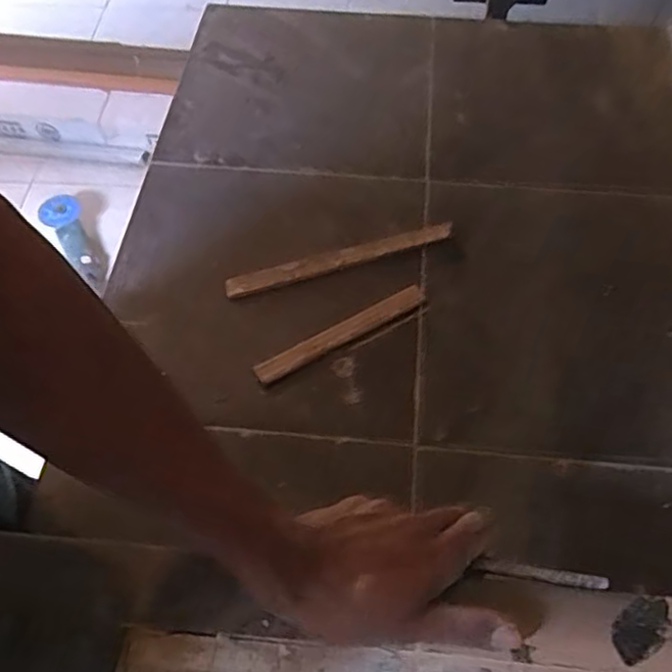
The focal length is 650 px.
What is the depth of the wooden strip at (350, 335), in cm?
57.9
